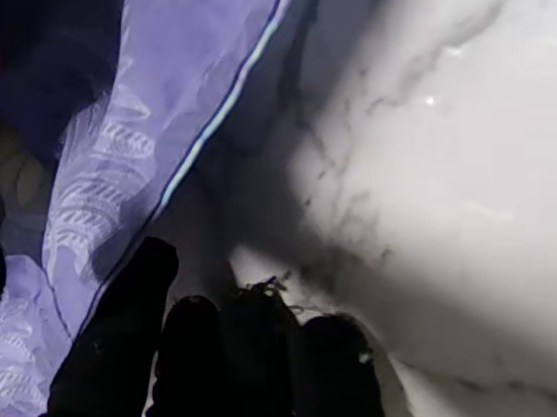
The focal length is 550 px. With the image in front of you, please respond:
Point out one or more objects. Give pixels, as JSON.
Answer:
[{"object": "piped hem", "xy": [229, 102]}]

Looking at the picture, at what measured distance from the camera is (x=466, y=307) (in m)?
0.113

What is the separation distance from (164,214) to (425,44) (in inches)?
3.37

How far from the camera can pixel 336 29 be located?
11.3 cm

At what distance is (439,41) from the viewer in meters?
0.103

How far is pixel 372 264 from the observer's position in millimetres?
123

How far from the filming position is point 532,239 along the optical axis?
0.340ft

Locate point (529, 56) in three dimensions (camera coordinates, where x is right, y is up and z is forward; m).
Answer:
(0.037, 0.023, 0.097)

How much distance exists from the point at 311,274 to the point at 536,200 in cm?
4.9

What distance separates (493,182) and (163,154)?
59 mm

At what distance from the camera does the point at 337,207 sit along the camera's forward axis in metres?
0.125

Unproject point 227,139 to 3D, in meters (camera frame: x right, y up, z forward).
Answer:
(-0.013, 0.017, 0.138)

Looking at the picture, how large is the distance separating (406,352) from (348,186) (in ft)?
0.123

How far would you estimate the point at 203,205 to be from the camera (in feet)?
0.490

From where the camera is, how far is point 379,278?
123 millimetres
